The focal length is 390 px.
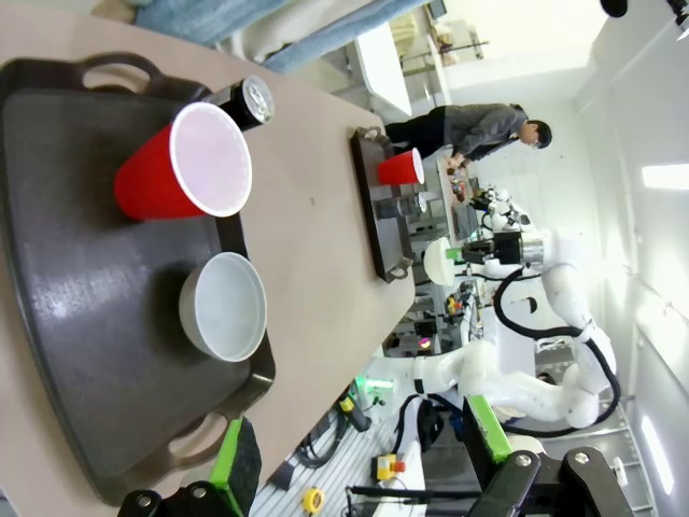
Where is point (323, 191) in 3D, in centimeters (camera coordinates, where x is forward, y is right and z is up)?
(75.5, -2.5, 14.8)

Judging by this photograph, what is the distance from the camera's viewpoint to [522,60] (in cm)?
363.0

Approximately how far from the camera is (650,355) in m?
2.981

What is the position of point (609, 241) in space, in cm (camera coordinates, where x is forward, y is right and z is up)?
(387.0, 326.9, 30.1)

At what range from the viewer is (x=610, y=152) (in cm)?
345.8

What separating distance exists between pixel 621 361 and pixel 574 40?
3.731m

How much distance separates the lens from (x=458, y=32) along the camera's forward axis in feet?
11.866

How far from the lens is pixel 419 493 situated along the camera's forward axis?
0.770 metres

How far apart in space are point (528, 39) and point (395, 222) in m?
3.866

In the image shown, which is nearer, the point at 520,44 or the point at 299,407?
the point at 299,407

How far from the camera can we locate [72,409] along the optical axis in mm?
265

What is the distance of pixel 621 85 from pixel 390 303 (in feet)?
12.452

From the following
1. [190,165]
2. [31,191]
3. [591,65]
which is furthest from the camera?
[591,65]

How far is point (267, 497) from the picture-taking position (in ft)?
2.254

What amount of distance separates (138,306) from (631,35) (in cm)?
413.0

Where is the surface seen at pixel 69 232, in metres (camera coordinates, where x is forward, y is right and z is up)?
(0.288, -0.235, 0.031)

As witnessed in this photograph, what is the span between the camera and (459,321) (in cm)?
281.6

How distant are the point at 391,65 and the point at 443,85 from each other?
2635 millimetres

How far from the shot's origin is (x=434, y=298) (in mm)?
2797

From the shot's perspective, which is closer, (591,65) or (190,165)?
(190,165)

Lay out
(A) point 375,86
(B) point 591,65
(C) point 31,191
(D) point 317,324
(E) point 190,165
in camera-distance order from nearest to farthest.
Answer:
(C) point 31,191 → (E) point 190,165 → (D) point 317,324 → (A) point 375,86 → (B) point 591,65

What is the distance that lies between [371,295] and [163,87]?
64.7 cm

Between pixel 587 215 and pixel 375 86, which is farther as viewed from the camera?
pixel 587 215
